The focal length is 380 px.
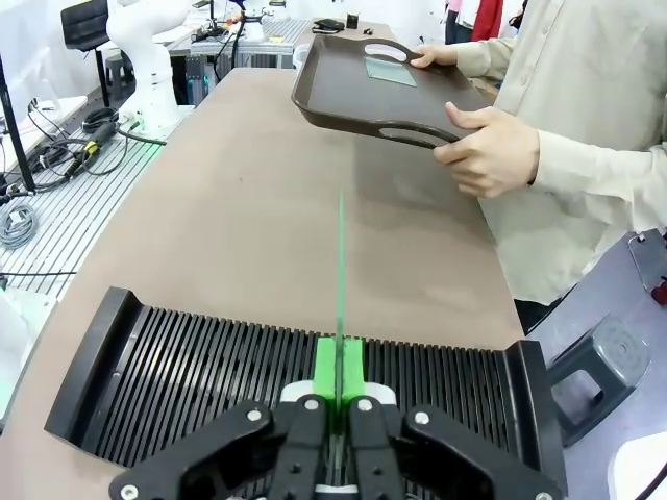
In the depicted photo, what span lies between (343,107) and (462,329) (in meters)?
0.317

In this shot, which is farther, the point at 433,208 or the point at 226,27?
the point at 226,27

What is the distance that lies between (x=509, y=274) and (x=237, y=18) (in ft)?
7.388

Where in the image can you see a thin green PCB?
(341,271)

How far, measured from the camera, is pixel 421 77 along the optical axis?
604 millimetres

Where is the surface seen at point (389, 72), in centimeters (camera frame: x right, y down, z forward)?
(9.7, -33.0, 59.0)

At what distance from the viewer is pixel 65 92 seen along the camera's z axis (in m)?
2.408

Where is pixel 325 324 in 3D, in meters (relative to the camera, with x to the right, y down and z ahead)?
(-0.009, 0.072, 0.416)

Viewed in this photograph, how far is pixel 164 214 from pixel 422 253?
0.387 m

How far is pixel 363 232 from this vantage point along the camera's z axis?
53.0 centimetres

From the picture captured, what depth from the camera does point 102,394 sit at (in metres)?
0.299

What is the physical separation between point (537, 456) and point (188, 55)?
237.9 cm

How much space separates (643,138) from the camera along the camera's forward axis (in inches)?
14.00

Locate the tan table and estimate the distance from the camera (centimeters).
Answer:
(241, 208), 54.5 centimeters

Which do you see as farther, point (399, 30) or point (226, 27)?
point (399, 30)

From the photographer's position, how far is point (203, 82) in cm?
194.1

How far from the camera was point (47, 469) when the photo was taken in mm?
247

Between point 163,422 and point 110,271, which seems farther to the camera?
point 110,271

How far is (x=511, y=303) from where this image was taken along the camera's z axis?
1.519ft
